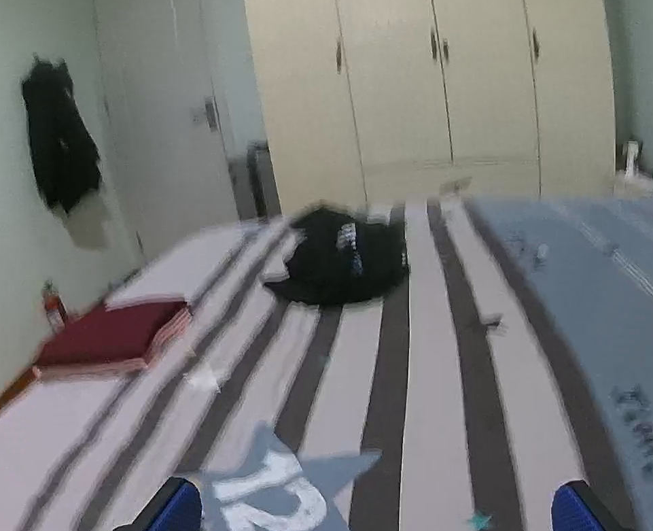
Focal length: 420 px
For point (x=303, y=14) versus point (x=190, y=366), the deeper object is point (x=303, y=14).
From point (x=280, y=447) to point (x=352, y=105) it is 1.55 m.
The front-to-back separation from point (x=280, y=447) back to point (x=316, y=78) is 1.27 m.
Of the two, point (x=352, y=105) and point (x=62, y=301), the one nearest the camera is point (x=352, y=105).
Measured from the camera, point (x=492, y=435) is 0.34 m away.
